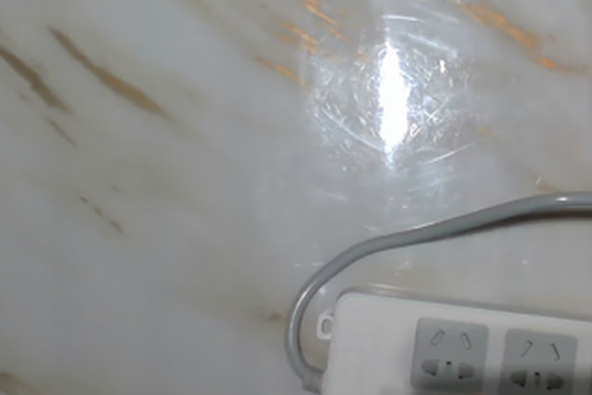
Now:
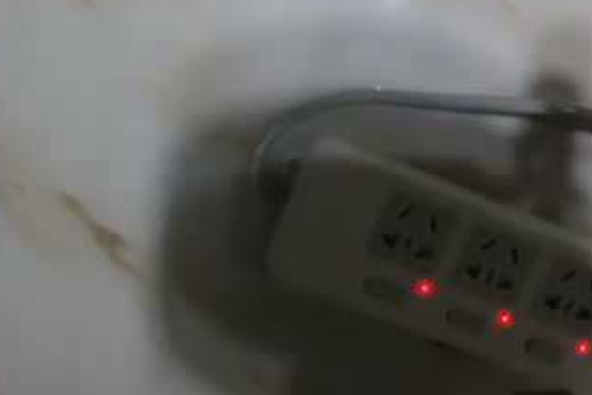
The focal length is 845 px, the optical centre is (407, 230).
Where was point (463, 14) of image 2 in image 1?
[443, 149]
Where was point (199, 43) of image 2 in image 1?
[219, 240]
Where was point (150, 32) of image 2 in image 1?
[175, 242]
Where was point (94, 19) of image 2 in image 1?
[126, 244]
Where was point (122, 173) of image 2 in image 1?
[176, 375]
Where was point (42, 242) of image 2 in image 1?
out of view
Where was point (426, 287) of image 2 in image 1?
out of view
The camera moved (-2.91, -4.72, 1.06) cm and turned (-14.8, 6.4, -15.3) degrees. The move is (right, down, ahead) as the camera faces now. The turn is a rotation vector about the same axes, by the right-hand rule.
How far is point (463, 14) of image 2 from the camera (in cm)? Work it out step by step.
Match in image 1: (443, 149)
Lens distortion: small
Corrected for the turn = (443, 149) rotated by (14.8, -6.4, 15.3) degrees = (400, -79)
Shift in y = -79 - 14 = -93 px
Pixels from centre = -79 - 230 = -309 px
Depth = (focal length * move down - pixels from centre * move ahead) / shift = (845 * (-4.72) - (-309) * 1.06) / (-93) = (-3988.4 - (-327.54)) / (-93) = -3660.86 / (-93) = 39.4 cm
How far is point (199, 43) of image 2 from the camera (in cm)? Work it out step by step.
Match in image 1: (219, 240)
Lens distortion: small
Corrected for the turn = (219, 240) rotated by (14.8, -6.4, 15.3) degrees = (143, -51)
Shift in y = -51 - 43 = -94 px
Pixels from centre = -51 - 230 = -281 px
Depth = (focal length * move down - pixels from centre * move ahead) / shift = (845 * (-4.72) - (-281) * 1.06) / (-94) = (-3988.4 - (-297.86)) / (-94) = -3690.54 / (-94) = 39.3 cm
